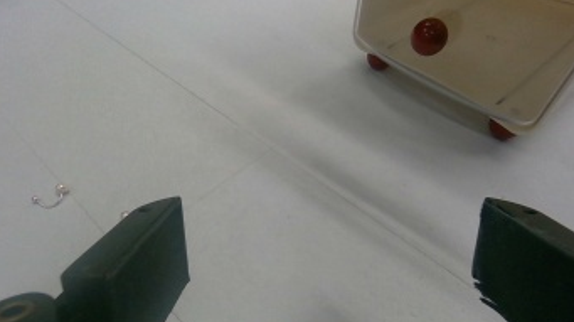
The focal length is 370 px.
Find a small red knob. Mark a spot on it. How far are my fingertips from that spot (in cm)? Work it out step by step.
Where the fingertips would meet: pixel (326, 218), depth ≈ 11.2 cm
Small red knob: pixel (430, 32), depth ≈ 17.6 cm
Forward = object depth − fingertip depth = 17.6 − 11.2 = 6.4 cm
Right of the fingertips ≈ 5.5 cm
Down from the fingertips ≈ -8.6 cm
Distance = √(forward² + right² + down²) = √(6.4² + 5.5² + (-8.6)²) = 12.0 cm
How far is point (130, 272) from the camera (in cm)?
7.0
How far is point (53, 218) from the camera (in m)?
0.17
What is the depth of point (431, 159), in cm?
20.6
